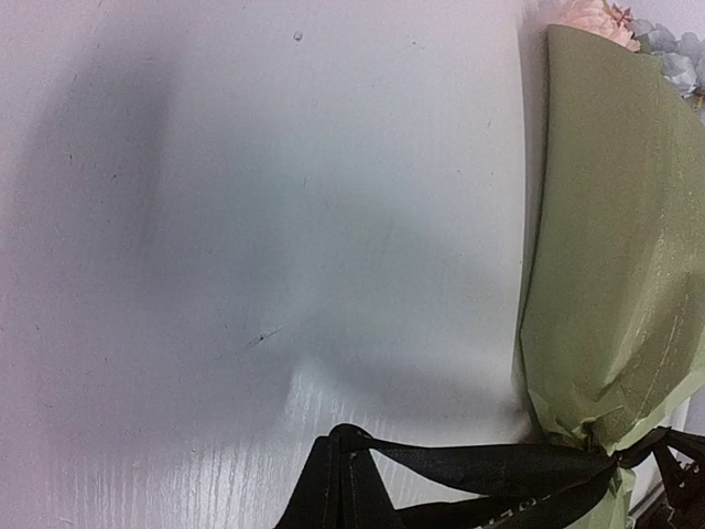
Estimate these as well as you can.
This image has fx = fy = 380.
Operator: For this image, determine the depth of the point at 52,444. Measure in cm.
Robot: roughly 9.0 cm
Operator: For this image, determine the depth of the point at 597,246. Measure in cm.
Robot: roughly 15.0 cm
Operator: For this image, determine the depth of the point at 379,233. Measure in cm.
Robot: roughly 14.9 cm
